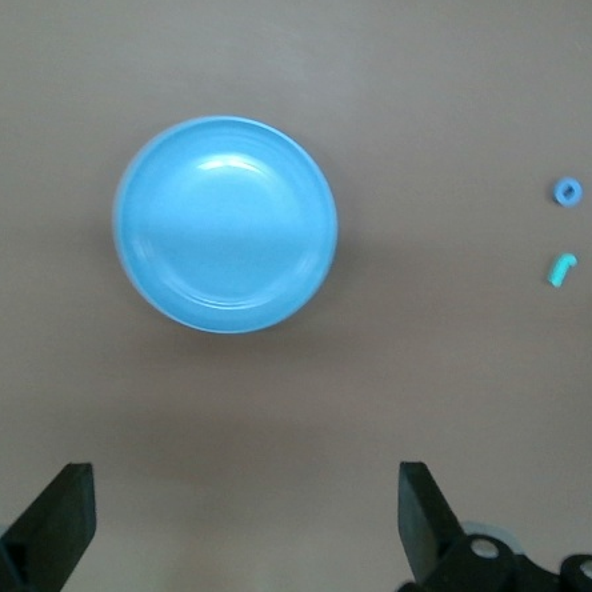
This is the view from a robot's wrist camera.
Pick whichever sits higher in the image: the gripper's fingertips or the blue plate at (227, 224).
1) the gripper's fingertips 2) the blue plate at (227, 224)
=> 2)
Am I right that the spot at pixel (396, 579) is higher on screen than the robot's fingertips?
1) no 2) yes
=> 1)
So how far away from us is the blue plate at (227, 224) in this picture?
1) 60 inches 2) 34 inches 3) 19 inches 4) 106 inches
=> 3)
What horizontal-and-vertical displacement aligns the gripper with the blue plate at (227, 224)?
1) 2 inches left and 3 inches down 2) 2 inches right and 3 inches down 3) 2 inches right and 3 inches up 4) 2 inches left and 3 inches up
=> 4)
